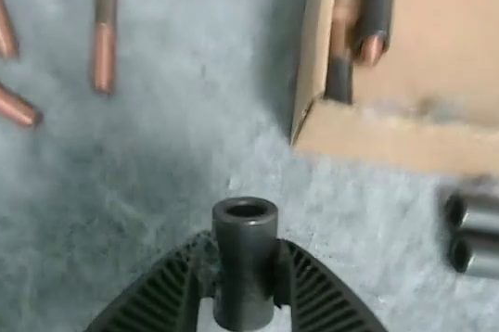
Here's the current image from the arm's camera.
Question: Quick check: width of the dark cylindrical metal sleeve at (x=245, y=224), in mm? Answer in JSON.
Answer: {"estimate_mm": 15}

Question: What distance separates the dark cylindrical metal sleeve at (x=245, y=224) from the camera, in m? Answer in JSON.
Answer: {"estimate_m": 0.109}

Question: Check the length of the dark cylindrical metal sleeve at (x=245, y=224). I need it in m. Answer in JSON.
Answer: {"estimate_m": 0.038}

